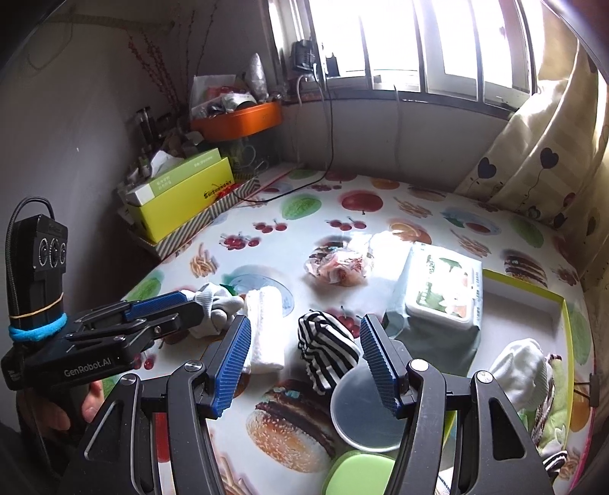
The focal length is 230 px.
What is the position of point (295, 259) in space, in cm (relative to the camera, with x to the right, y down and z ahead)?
(-1.4, 0.1, 34.9)

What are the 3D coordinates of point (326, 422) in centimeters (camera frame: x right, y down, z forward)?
(2.0, 14.7, 17.3)

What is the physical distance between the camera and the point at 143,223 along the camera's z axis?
1.448 ft

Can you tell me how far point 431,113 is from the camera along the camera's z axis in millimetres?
407

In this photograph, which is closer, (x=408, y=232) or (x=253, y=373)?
(x=253, y=373)

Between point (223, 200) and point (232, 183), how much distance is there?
120 mm

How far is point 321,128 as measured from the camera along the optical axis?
0.59m

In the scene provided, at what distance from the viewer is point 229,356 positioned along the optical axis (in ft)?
0.28

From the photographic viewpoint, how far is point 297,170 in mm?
640

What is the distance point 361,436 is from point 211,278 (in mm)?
302

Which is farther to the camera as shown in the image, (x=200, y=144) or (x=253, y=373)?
(x=200, y=144)

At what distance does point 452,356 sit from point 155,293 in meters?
0.41

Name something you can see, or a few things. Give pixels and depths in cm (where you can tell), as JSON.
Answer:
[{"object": "yellow box", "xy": [179, 201], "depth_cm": 48.1}, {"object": "round clear plastic lid", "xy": [361, 411]}, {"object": "white sock", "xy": [521, 366]}, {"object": "black-and-white striped sock", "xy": [327, 350], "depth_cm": 20.2}, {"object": "yellow-green tray", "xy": [563, 304]}, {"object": "orange basin", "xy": [239, 118], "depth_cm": 52.1}]

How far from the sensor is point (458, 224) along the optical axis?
1.172 feet

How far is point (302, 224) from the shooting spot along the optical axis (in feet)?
1.37

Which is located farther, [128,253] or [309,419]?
[128,253]

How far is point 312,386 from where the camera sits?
203mm

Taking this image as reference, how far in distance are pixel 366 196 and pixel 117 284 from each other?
121.6 cm
